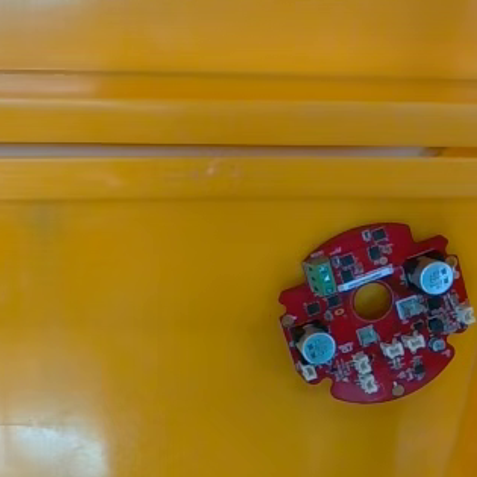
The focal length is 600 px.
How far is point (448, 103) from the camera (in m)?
0.204
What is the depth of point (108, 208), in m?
0.275
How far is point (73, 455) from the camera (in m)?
0.325
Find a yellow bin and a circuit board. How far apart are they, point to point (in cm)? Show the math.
Yellow bin: pixel (120, 368), depth: about 30.6 cm
Circuit board: pixel (423, 297), depth: about 29.0 cm
Difference in the image plane: about 15.4 cm
Depth difference = 30.6 - 29.0 = 1.6 cm
Total distance = sqrt(difference in the image plane^2 + depth difference^2) = sqrt(15.4^2 + 1.6^2) = 15.5 cm
